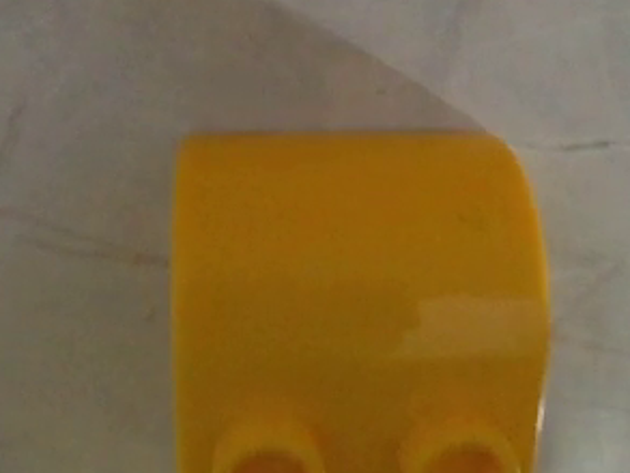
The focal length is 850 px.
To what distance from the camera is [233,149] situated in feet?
0.26

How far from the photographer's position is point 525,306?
2.81 inches

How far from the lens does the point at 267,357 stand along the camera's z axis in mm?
70

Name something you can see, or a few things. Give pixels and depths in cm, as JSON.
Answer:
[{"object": "yellow lego", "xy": [351, 416], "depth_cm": 7.1}]

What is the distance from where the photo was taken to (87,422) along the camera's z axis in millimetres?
91

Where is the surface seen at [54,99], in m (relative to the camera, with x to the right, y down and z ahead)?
(-0.025, -0.013, 0.079)

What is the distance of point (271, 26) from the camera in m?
0.08

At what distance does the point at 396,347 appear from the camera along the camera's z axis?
70 mm

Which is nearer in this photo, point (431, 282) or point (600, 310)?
point (431, 282)

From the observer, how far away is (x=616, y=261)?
90 millimetres

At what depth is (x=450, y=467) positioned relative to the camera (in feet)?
0.24

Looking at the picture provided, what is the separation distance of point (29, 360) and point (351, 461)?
0.122ft

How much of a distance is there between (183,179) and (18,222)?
0.064 feet

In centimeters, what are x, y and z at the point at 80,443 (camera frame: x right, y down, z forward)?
(-2.6, 2.3, 9.1)

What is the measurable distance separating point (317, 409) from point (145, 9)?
0.04 meters

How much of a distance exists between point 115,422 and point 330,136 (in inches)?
1.53
